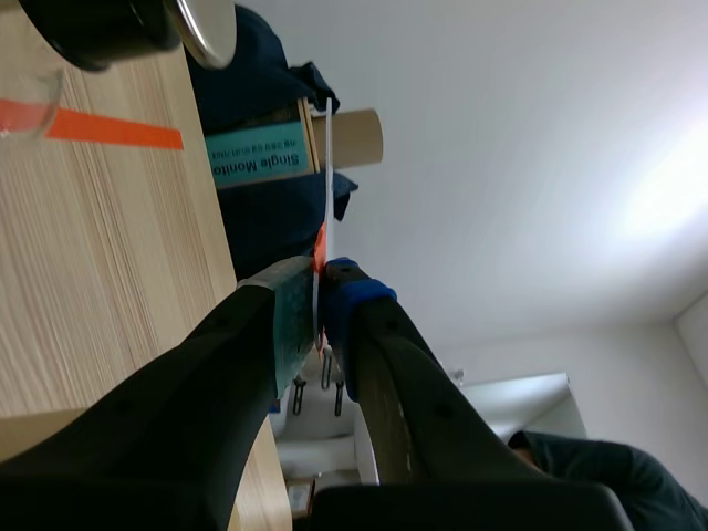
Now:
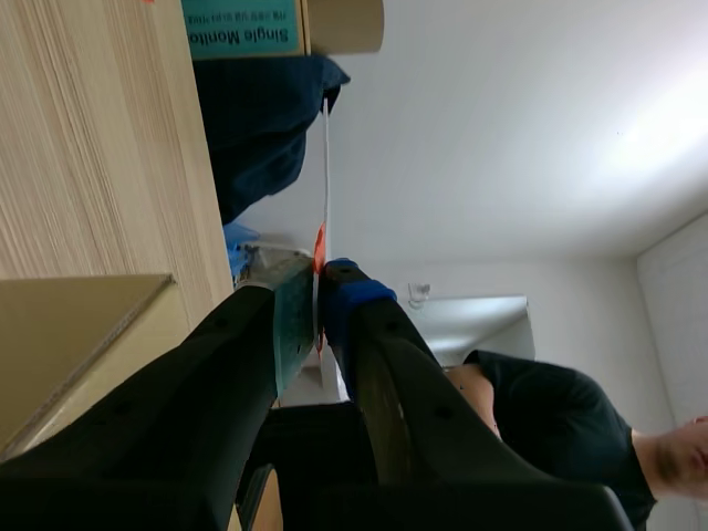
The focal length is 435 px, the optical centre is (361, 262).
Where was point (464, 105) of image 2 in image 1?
[470, 193]
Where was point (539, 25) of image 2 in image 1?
[528, 117]
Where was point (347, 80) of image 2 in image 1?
[356, 187]
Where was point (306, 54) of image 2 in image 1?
[316, 172]
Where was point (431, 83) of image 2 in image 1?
[437, 177]
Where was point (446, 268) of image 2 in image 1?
[477, 351]
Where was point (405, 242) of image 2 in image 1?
[432, 329]
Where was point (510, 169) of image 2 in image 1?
[525, 247]
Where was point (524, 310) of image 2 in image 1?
[567, 387]
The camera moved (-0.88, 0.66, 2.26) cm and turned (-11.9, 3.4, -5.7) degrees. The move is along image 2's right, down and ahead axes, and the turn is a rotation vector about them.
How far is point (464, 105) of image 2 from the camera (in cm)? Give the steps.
Same point in image 1: (470, 193)
Lens distortion: small
With the camera's turn undone = (470, 193) rotated by (11.9, -3.4, 5.7) degrees = (459, 108)
Disparity in x = 459 - 464 = -5 px, too small to triangulate
Estimated depth: about 129.5 cm
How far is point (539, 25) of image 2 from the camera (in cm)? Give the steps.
Same point in image 1: (528, 117)
Lens distortion: small
With the camera's turn undone = (528, 117) rotated by (11.9, -3.4, 5.7) degrees = (532, 31)
Disparity in x = 532 - 539 = -7 px, too small to triangulate
Estimated depth: about 102.6 cm
